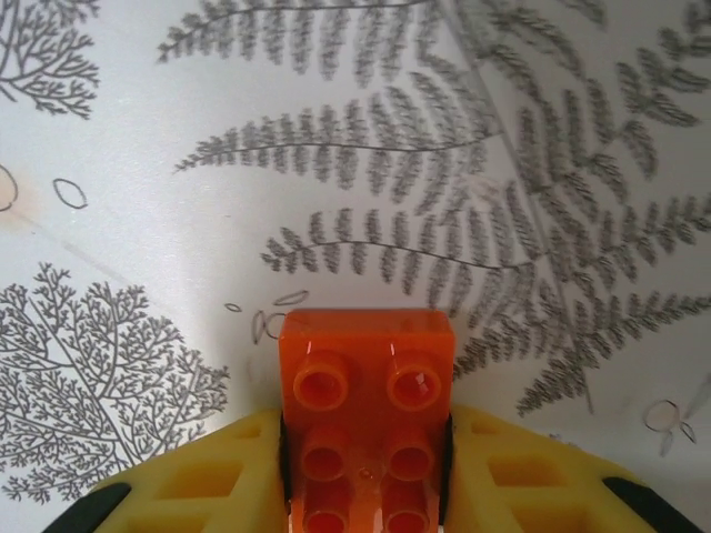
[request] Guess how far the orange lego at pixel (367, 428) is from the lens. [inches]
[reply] 3.2
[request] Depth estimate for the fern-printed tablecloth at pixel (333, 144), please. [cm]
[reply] 7.6
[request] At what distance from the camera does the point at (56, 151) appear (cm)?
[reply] 7.6
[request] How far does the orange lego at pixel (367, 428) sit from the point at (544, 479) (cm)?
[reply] 3.1
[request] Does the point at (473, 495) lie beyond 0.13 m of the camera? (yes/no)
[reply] no
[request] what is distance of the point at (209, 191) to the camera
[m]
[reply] 0.078
